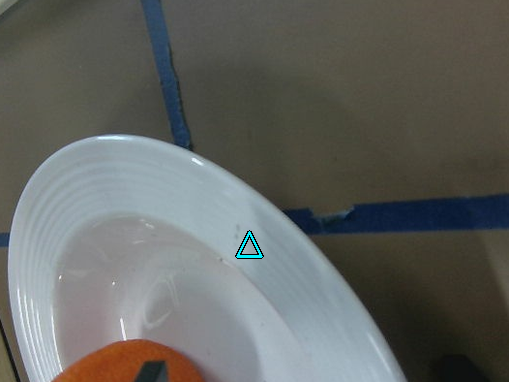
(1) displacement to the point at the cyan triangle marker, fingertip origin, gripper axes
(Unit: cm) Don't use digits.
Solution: Left two centimetres, up five centimetres and back two centimetres.
